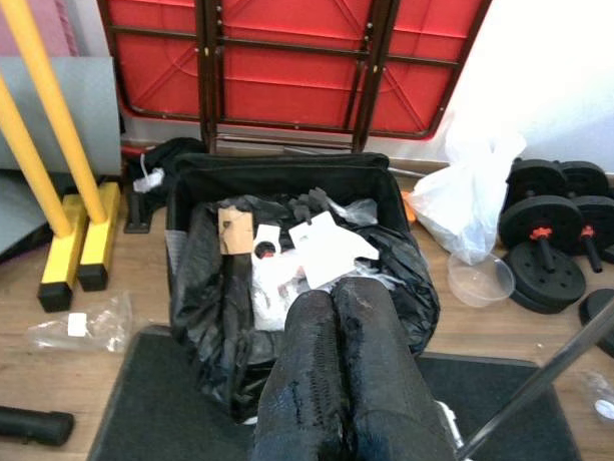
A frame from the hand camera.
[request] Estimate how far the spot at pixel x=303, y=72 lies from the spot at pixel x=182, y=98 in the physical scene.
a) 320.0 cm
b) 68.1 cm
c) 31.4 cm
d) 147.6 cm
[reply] c) 31.4 cm
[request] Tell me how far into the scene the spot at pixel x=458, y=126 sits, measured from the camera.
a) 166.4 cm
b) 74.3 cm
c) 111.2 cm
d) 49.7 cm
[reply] c) 111.2 cm
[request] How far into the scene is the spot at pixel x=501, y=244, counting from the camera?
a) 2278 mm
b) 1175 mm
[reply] b) 1175 mm
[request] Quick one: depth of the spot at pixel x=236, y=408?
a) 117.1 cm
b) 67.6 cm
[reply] b) 67.6 cm
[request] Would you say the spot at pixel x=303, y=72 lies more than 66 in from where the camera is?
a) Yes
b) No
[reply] b) No
